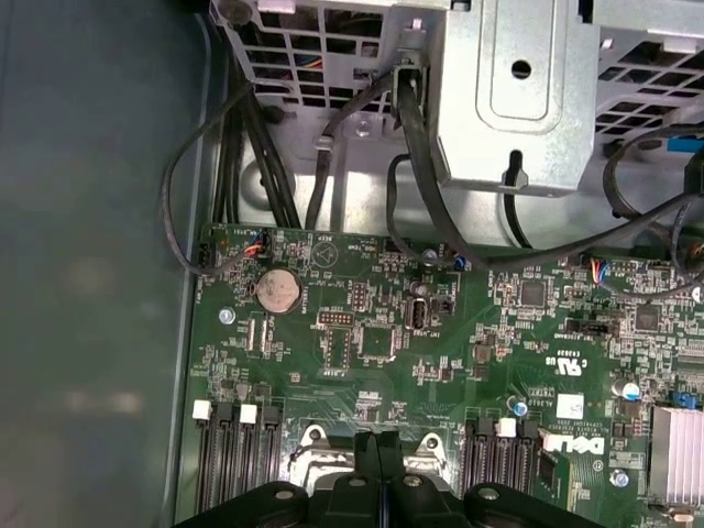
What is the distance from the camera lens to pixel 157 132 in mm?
162

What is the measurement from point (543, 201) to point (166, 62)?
0.188 m

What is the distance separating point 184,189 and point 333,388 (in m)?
0.114

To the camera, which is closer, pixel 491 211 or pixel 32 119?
pixel 32 119

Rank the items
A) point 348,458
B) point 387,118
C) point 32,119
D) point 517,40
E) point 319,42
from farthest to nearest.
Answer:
point 387,118, point 348,458, point 319,42, point 517,40, point 32,119

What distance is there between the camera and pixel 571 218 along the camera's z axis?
8.99 inches

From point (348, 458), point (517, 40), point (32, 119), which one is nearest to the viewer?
point (32, 119)

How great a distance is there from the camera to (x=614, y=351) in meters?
0.213

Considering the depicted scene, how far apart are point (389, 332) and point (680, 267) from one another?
0.470 ft

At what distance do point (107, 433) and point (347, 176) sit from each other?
6.08 inches

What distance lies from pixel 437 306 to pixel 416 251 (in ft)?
0.093

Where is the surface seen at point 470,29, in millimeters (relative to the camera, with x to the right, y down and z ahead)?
(37, -74, 132)

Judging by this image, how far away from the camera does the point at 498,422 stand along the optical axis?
196mm

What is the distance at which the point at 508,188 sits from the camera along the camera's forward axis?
136mm

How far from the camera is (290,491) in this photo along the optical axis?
0.344 feet

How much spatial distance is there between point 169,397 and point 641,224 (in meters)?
0.227

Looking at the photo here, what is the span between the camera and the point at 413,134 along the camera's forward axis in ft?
0.461

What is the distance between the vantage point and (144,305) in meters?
0.162

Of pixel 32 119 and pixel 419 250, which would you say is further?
pixel 419 250

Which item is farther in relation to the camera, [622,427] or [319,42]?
[622,427]

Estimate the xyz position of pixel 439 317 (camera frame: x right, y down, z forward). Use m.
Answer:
(0.043, 0.023, 0.211)

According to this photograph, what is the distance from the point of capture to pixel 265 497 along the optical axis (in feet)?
0.330

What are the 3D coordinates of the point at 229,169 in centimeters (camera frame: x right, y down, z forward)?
(-6.2, -5.2, 22.4)
